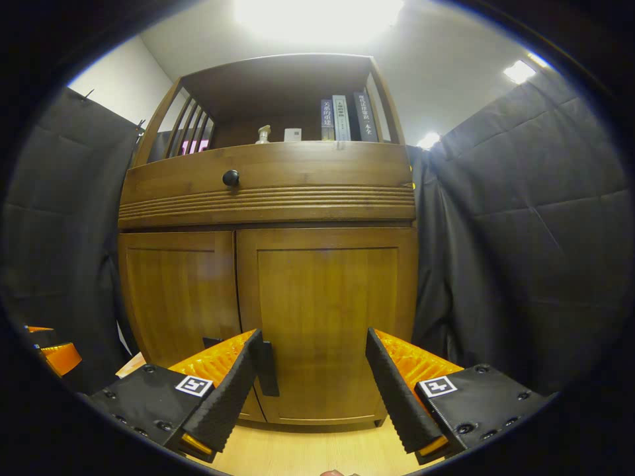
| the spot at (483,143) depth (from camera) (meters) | 0.669 |
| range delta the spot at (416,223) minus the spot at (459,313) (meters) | -0.502 |
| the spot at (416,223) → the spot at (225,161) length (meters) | 0.323 |
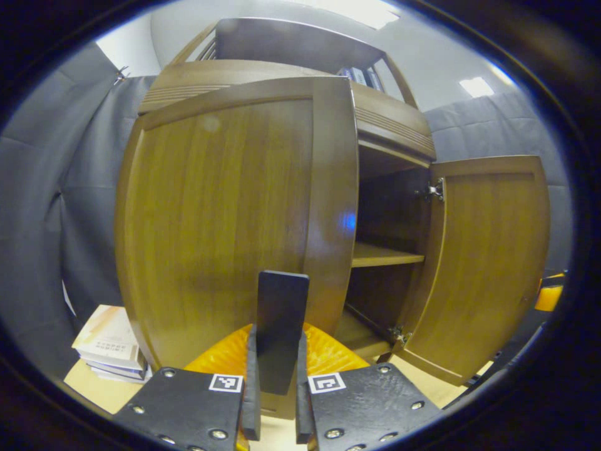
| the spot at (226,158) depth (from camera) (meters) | 0.134 |
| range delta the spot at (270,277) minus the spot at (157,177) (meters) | -0.040 |
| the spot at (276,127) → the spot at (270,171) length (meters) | 0.040 |
